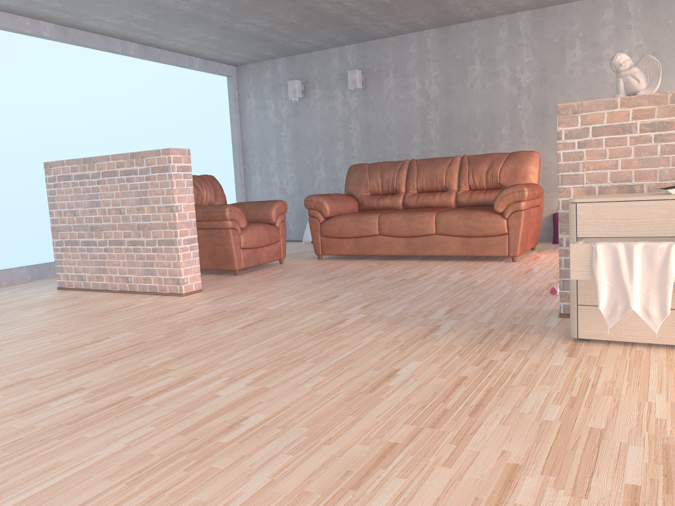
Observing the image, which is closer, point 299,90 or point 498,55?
point 498,55

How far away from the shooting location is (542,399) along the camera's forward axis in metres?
1.89

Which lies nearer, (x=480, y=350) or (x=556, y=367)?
(x=556, y=367)

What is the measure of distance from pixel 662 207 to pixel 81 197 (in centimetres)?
404

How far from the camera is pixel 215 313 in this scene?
353 cm

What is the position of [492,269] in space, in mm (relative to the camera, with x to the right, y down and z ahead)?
(1228, 128, 4644)

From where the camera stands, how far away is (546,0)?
594 cm

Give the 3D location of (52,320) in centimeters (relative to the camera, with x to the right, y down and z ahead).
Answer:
(-176, 42, 362)

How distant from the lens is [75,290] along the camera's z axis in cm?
477

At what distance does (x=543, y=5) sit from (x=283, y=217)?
11.5 feet

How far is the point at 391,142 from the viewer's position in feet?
23.6

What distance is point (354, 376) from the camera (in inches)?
87.5

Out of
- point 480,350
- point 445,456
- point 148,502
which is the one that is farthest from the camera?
point 480,350

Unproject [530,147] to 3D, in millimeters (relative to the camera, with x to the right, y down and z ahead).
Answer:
(2121, -1160, 6407)

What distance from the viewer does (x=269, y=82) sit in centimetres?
794

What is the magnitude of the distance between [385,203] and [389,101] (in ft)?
5.65

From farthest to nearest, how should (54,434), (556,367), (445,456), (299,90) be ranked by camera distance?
1. (299,90)
2. (556,367)
3. (54,434)
4. (445,456)

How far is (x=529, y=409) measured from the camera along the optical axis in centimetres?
181

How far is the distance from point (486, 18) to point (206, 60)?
3.57 metres

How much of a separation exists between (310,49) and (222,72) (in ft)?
4.35

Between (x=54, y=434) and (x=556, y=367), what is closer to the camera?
(x=54, y=434)

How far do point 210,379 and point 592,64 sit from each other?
544 cm

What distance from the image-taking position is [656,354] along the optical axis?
2281 mm
